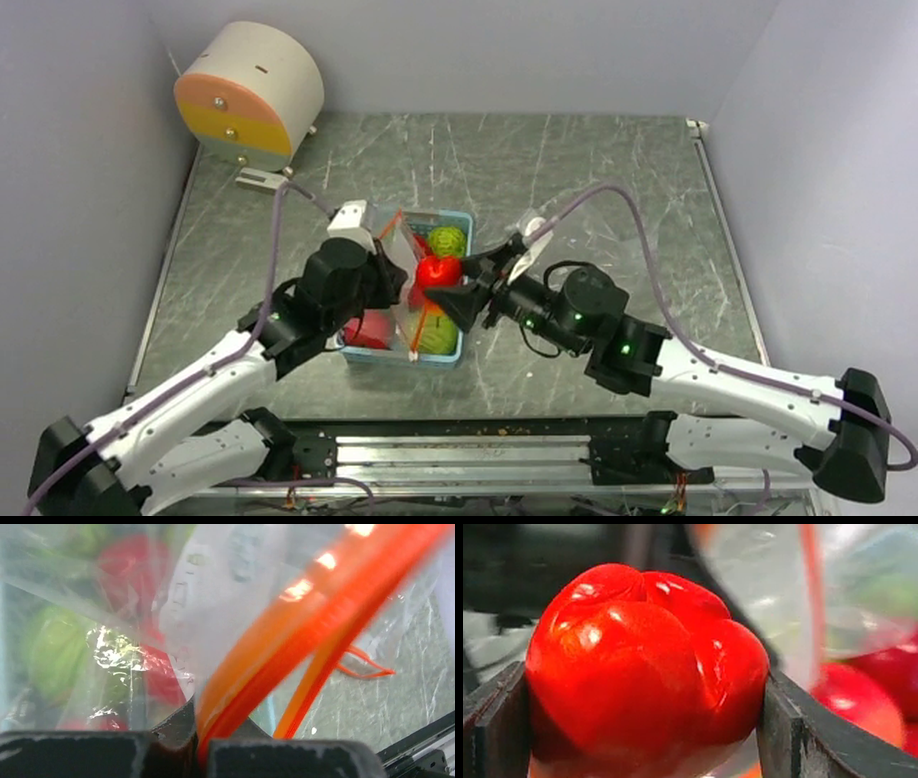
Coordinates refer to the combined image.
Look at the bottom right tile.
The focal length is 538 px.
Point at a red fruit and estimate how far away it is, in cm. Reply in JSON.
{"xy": [635, 691], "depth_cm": 11.6}
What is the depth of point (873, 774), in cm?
7.3
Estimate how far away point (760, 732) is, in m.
0.147
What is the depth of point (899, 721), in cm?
30.8
